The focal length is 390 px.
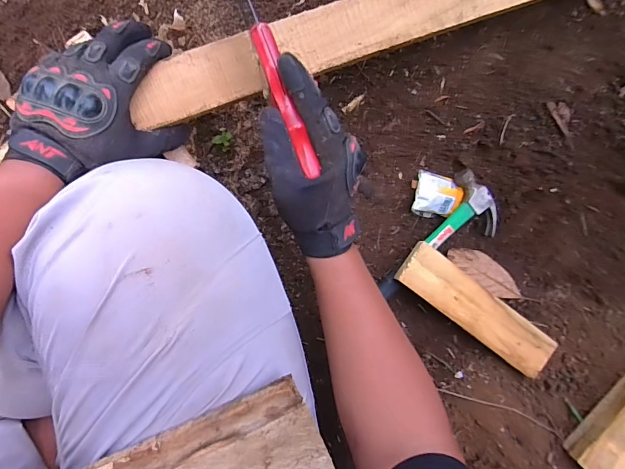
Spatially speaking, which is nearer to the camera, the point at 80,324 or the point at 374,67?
the point at 80,324

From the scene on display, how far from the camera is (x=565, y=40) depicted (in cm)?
54.0

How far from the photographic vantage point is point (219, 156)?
507mm

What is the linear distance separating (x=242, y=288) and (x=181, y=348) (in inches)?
2.42

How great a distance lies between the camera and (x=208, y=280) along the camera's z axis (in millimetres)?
283

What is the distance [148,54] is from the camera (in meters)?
0.376

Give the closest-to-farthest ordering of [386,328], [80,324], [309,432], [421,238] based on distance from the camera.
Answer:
[80,324]
[309,432]
[386,328]
[421,238]

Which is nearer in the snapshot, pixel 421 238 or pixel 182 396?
pixel 182 396

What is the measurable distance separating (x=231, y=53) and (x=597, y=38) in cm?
50.7

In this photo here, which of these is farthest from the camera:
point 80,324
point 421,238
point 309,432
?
point 421,238

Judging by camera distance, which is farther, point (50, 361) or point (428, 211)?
point (428, 211)

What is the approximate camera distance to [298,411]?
0.303 m

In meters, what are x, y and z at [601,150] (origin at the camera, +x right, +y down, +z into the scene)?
(0.416, -0.121, 0.575)

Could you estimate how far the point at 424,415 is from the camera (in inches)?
14.51

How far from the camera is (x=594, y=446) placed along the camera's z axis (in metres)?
0.521

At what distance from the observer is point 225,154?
509 mm

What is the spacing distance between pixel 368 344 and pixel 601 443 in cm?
38.1

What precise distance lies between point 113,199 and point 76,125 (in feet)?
0.406

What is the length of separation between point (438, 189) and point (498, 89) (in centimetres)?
16.0

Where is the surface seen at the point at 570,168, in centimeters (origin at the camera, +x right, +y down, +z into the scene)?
(36.8, -9.4, 56.9)

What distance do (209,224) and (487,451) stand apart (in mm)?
507

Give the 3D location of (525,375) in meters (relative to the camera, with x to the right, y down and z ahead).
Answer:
(0.290, 0.192, 0.541)

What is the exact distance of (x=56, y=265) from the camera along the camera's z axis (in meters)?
0.268
